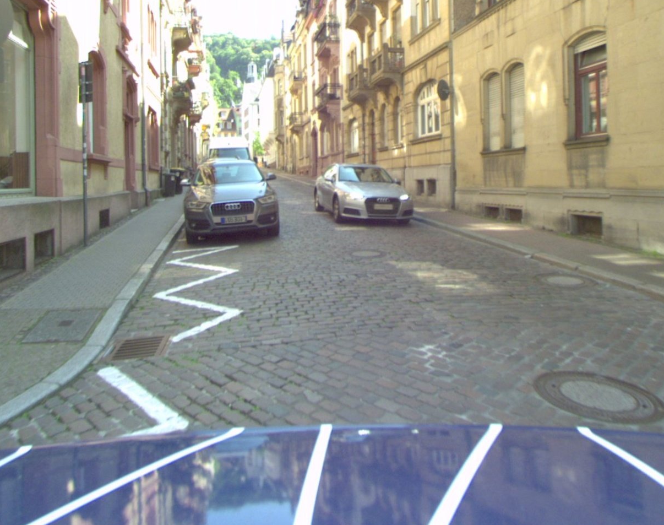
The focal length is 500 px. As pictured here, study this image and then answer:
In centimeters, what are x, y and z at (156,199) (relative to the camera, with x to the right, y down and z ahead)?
(-640, -232, 1817)

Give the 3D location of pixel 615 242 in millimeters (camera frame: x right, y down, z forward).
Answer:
(4663, -367, 8345)

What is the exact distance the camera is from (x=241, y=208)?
9.04m

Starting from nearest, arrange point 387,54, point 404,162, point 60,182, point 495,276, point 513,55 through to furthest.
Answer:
1. point 495,276
2. point 60,182
3. point 513,55
4. point 387,54
5. point 404,162

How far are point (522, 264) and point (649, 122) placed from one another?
286 cm

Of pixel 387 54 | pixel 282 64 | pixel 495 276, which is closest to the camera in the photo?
pixel 495 276

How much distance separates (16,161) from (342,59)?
21640 millimetres

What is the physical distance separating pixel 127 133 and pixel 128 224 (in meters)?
3.39

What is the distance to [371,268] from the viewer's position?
25.0 ft

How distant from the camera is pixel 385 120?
816 inches

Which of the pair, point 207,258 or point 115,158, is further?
point 115,158

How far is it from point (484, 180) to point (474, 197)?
1.87ft

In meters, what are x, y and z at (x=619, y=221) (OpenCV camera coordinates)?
(4.66, -0.68, 8.16)

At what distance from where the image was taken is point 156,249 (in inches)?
366

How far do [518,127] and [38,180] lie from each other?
9585 mm

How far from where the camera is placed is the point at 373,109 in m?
21.6

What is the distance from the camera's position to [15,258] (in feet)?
20.9

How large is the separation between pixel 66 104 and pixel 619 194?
9391 millimetres

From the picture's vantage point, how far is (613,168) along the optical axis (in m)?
8.20

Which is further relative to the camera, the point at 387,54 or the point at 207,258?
the point at 387,54

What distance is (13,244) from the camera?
6.20 m

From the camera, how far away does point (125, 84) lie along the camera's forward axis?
12.8 metres

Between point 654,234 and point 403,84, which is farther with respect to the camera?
point 403,84
